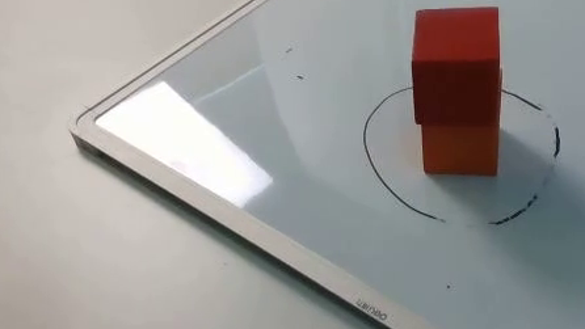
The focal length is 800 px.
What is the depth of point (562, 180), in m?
0.521
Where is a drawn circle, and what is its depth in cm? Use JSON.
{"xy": [466, 199], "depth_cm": 51.7}
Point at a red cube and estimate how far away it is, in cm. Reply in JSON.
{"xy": [457, 88], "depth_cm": 46.7}
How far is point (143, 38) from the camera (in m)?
0.674
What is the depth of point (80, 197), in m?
0.556
